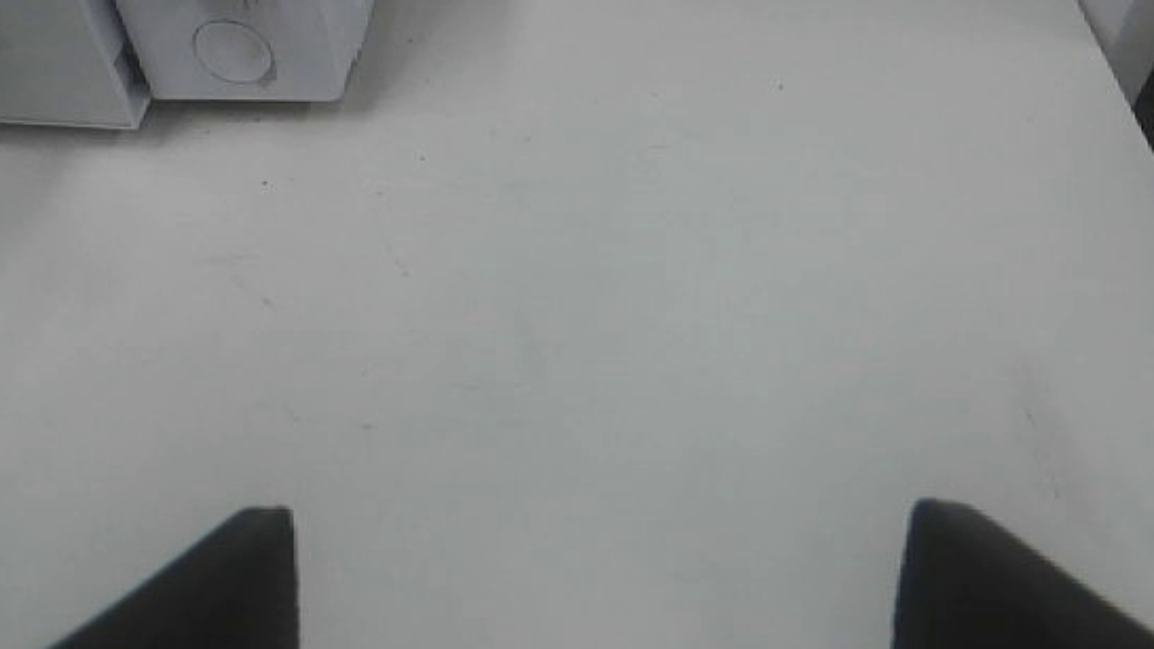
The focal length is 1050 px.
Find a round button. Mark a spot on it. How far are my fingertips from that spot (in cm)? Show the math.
Where the fingertips would meet: at (599, 580), depth ~ 12.0 cm
Round button: at (233, 51), depth ~ 49.6 cm
Ahead = object depth - fingertip depth = 49.6 - 12.0 = 37.6 cm
Right of the fingertips ~ -17.0 cm
Down from the fingertips ~ -15.0 cm
Straight-line distance = sqrt(ahead**2 + right**2 + down**2) = sqrt(37.6**2 + (-17.0)**2 + (-15.0)**2) = 43.9 cm
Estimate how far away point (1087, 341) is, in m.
0.45
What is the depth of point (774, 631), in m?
0.37
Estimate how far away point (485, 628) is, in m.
0.37
